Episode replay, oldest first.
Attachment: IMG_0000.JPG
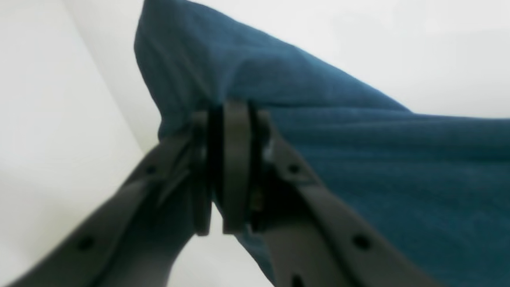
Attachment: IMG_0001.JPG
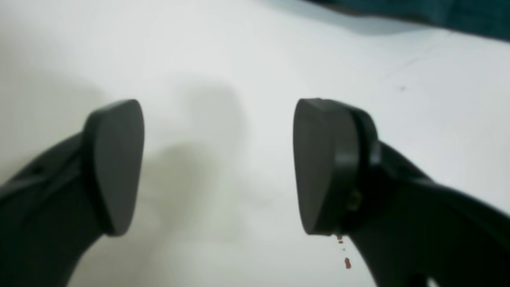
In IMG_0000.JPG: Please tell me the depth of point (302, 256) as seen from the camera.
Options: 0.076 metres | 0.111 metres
0.076 metres

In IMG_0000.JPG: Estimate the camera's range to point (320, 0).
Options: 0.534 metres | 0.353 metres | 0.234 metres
0.534 metres

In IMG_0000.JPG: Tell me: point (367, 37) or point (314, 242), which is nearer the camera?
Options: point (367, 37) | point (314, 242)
point (314, 242)

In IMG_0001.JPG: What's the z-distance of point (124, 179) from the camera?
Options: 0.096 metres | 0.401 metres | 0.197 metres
0.096 metres

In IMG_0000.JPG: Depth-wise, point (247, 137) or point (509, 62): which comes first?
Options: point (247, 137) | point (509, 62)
point (247, 137)

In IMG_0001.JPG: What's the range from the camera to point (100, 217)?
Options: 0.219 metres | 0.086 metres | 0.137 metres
0.086 metres

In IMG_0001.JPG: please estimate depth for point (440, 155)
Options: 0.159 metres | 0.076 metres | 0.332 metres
0.159 metres

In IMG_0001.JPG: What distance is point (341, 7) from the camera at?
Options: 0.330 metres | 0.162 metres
0.162 metres

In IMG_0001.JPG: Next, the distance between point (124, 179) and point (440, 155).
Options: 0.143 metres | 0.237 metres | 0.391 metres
0.143 metres

